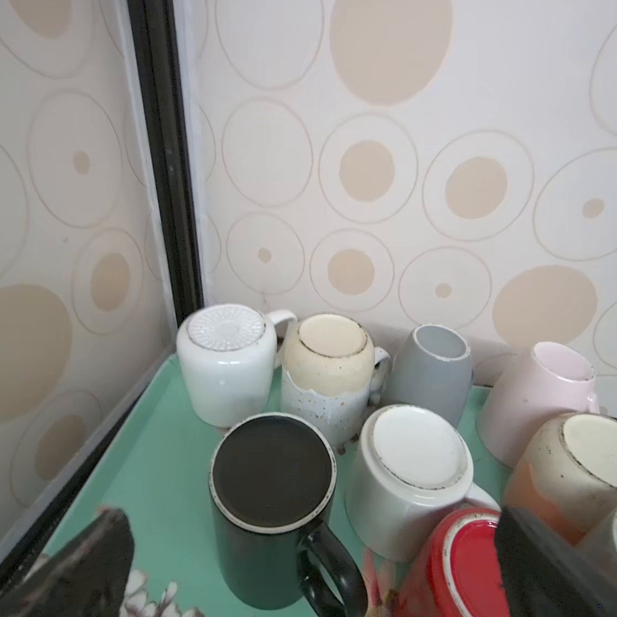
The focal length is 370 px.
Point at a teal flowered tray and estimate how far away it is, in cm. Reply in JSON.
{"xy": [181, 610], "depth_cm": 24.9}
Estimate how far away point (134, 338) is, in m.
0.43
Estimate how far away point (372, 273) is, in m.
0.45
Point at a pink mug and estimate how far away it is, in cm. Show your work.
Pixel: (547, 383)
Opposite edges: (479, 435), (589, 363)
Span in pixels = √((589 - 479)² + (435 - 363)²) = 131 px
Actual span ≈ 11.9 cm
Depth = focal length × actual span / span in pixels = 370 × 11.9 / 131 = 33.6 cm
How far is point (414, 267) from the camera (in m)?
0.43
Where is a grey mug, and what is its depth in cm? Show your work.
Pixel: (430, 378)
Opposite edges: (393, 360), (472, 382)
Span in pixels = √((472 - 393)² + (382 - 360)²) = 82 px
Actual span ≈ 7.0 cm
Depth = focal length × actual span / span in pixels = 370 × 7.0 / 82 = 31.6 cm
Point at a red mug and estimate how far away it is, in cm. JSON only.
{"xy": [452, 607], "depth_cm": 19.4}
